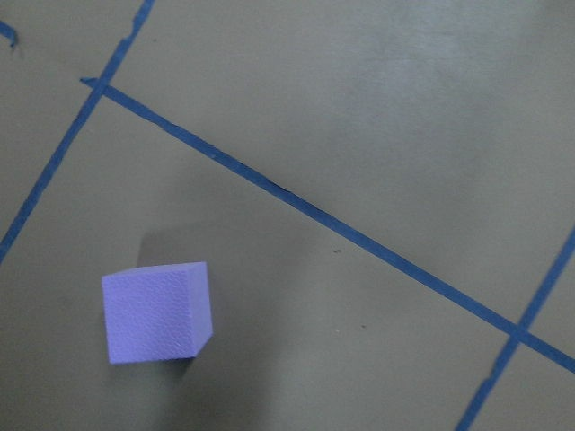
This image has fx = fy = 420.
| point x=126, y=289 camera depth (cm) | 28.6 |
| point x=518, y=135 camera range (cm) | 33.8 |
| line length point x=126, y=289 to point x=518, y=135 (cm) | 32.5 |
| point x=490, y=301 distance from point x=41, y=84 (cm) | 41.4 |
| point x=463, y=257 distance from viewpoint (cm) | 33.8 |
| distance from point x=257, y=186 to point x=463, y=257 (cm) | 17.8 |
| point x=490, y=301 distance from viewpoint (cm) | 33.7 |
